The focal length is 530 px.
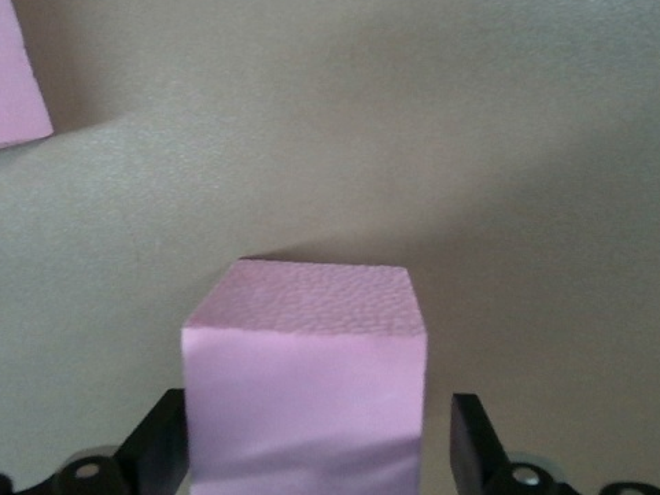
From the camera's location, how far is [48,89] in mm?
177

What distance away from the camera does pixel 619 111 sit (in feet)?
0.547

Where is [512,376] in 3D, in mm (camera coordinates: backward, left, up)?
(-194, -67, -47)

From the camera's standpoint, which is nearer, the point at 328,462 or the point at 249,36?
the point at 328,462

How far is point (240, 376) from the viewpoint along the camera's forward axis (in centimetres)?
13.3

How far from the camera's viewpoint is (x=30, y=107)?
0.561 ft

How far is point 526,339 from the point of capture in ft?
0.622

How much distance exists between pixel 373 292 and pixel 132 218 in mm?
89

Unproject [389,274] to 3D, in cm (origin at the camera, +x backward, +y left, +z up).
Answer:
(-17.5, -2.0, -0.9)

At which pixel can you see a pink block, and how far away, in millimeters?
(303, 406), 134 millimeters

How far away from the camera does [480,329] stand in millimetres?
190

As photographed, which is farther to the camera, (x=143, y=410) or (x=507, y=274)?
(x=143, y=410)

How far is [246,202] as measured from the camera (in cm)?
18.3

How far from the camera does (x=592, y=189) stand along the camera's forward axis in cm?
17.4

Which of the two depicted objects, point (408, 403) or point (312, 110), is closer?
point (408, 403)

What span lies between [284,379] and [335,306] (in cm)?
2.6

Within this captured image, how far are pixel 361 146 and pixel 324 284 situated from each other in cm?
4.8

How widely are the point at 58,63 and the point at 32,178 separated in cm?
4.0
